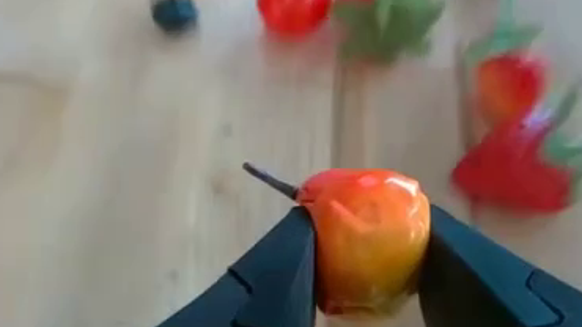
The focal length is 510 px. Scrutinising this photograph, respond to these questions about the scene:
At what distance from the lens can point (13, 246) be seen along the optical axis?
0.515 feet

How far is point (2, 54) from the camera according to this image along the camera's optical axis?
0.595 feet

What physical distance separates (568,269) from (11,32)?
20.1 cm

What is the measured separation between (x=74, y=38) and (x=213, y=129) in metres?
0.062

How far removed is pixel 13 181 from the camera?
16.4 centimetres

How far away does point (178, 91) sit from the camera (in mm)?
174

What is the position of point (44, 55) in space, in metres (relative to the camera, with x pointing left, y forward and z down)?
(0.085, 0.181, -0.037)

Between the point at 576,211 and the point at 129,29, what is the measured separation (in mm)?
163

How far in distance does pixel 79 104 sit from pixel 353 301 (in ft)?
0.407

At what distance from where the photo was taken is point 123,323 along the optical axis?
0.486 ft

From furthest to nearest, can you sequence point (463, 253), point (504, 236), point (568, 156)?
point (504, 236)
point (568, 156)
point (463, 253)

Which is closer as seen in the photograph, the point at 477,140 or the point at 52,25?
the point at 477,140

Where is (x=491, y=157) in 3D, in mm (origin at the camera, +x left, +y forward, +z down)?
(-58, 143, -2)

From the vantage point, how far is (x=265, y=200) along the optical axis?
0.524ft

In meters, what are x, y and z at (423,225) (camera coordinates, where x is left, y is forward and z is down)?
(-0.024, 0.093, 0.011)

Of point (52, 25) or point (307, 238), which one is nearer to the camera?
point (307, 238)

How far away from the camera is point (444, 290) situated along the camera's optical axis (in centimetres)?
8.7

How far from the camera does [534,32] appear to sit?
0.180 m

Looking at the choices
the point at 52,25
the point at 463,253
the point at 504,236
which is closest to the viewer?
the point at 463,253

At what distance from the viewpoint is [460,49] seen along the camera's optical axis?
7.00 inches

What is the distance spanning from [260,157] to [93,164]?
53 mm

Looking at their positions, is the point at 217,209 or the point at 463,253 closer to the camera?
the point at 463,253

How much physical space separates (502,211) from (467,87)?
45 millimetres
